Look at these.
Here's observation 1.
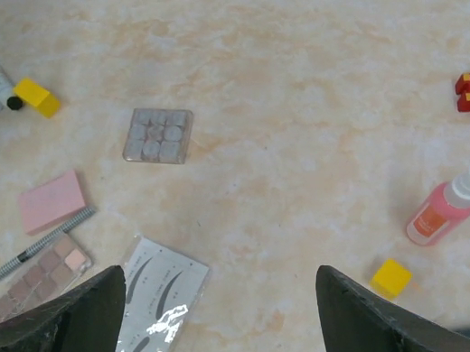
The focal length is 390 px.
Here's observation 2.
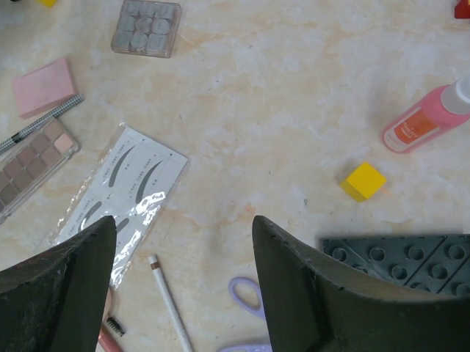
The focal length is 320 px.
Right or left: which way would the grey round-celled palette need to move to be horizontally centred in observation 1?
Right.

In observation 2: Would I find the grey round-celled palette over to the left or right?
Left.

